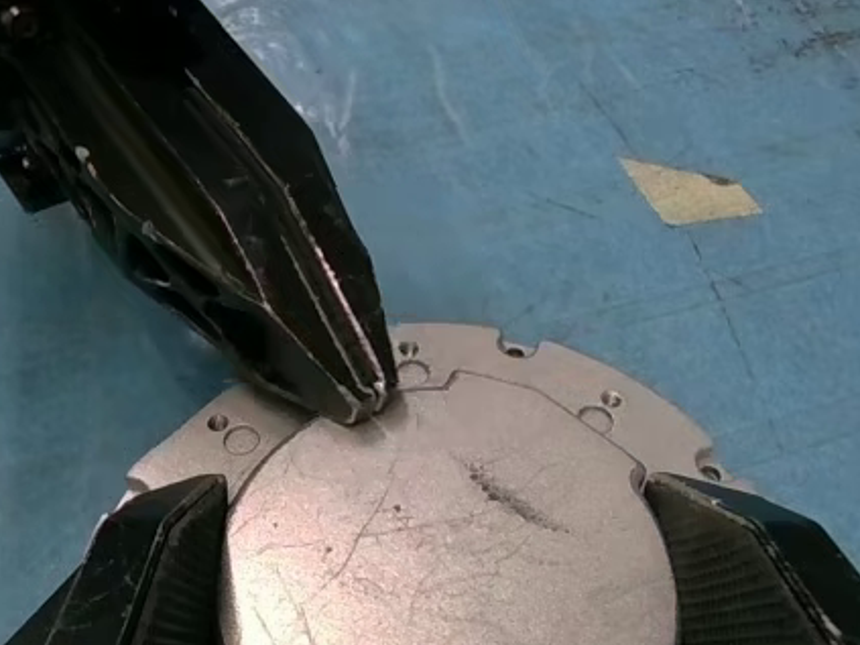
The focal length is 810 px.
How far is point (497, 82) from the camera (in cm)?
22.7
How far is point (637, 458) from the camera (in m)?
0.11
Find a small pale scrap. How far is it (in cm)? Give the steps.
Pixel: (690, 192)
Edge pixels: (635, 188), (757, 214)
Size in pixels = sqrt((757 - 635)^2 + (214 - 188)^2) = 125 px
Real size ≈ 2.9 cm
Distance = focal length * real size / size in pixels = 810 * 2.9 / 125 = 18.8 cm
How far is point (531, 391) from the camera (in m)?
0.11
